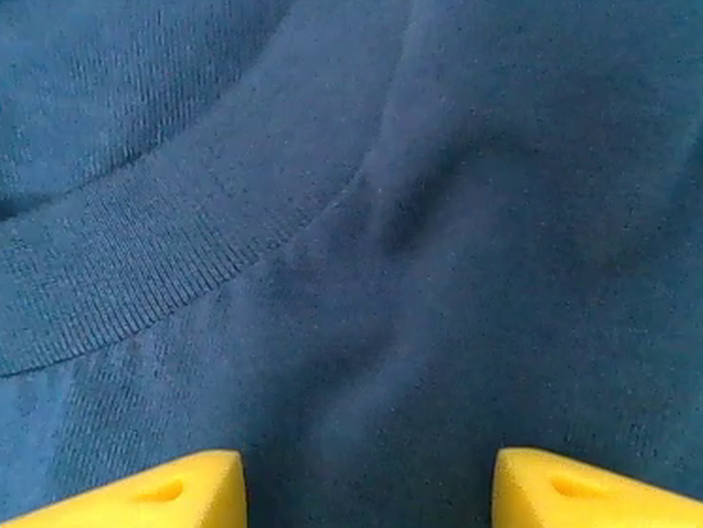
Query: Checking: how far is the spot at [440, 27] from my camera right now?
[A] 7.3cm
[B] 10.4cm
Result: [B]
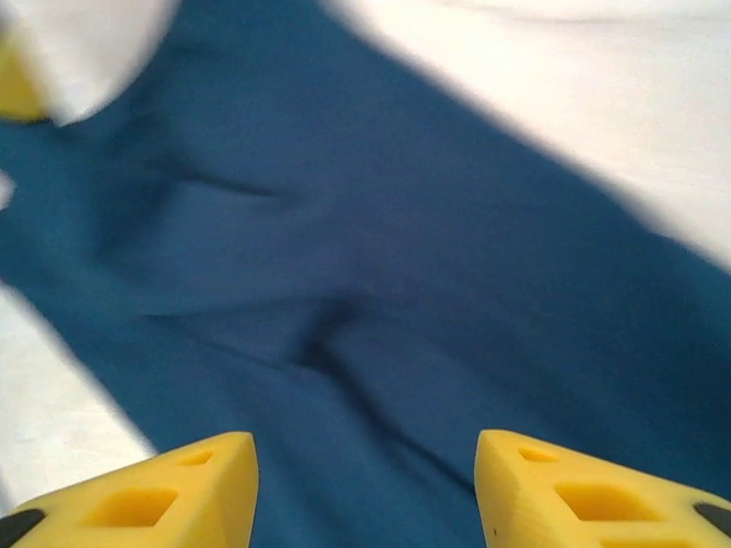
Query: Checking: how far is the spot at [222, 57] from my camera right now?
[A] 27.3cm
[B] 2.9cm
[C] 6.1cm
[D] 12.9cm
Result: [A]
